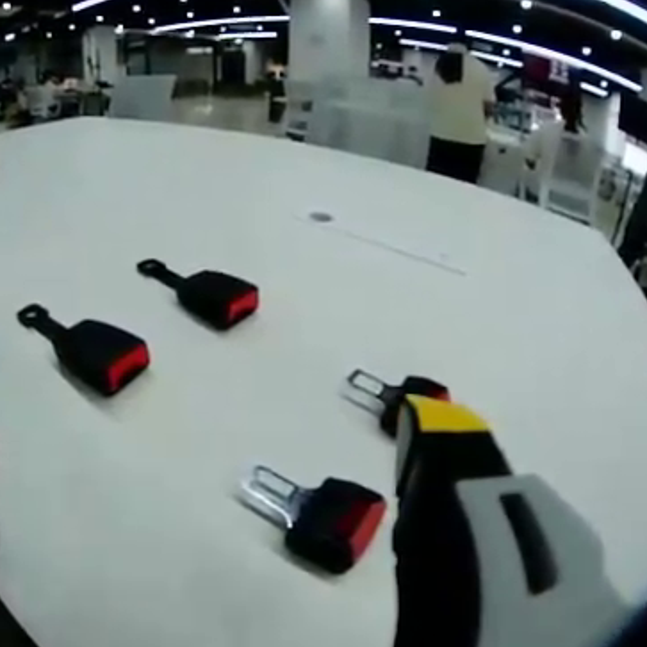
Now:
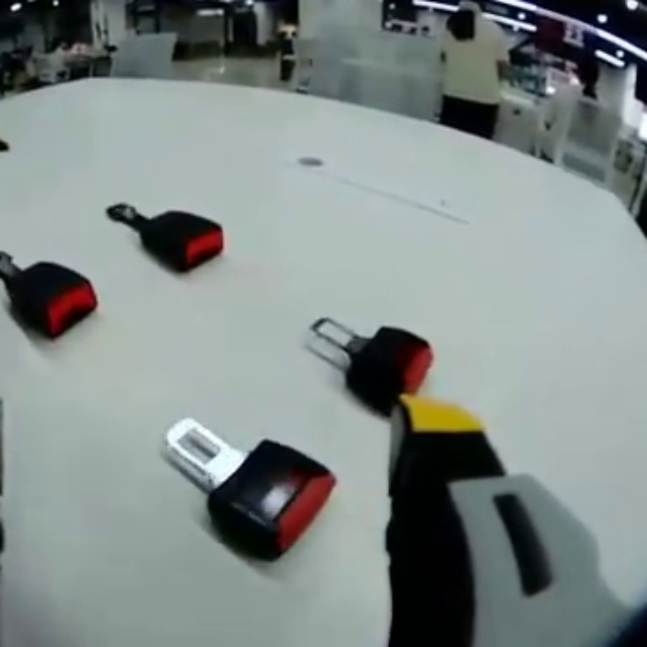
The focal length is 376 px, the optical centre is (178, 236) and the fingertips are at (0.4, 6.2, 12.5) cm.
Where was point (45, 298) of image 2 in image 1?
[103, 358]
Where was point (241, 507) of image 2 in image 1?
[317, 535]
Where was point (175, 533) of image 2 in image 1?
[256, 563]
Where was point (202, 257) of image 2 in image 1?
[240, 316]
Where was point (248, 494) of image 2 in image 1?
[320, 523]
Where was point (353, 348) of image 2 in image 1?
[386, 396]
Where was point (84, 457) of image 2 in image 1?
[161, 505]
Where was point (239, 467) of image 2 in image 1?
[310, 503]
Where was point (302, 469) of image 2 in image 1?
[362, 498]
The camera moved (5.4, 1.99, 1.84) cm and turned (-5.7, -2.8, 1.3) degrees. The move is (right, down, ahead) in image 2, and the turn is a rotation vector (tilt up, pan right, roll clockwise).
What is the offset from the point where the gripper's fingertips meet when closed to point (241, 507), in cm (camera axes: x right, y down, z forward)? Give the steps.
In image 1: (317, 535)
Lens distortion: too large to triangulate
Depth: about 12.7 cm
Right of the camera: about 2.7 cm
Down from the camera: about 11.5 cm
From the fingertips = (right, down, depth) - fingertips = (2.7, 11.5, 12.7) - (0.4, 6.2, 12.5) = (2.3, 5.3, 0.2) cm
Is that point where the fingertips would close? no
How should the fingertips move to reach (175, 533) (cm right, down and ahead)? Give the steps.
In image 1: (256, 563)
Lens distortion: too large to triangulate
Depth: about 13.9 cm
Right of the camera: about -0.2 cm
Down from the camera: about 14.3 cm
From the fingertips = (right, down, depth) - fingertips = (-0.2, 14.3, 13.9) - (0.4, 6.2, 12.5) = (-0.6, 8.1, 1.4) cm
Is that point where the fingertips would close? no
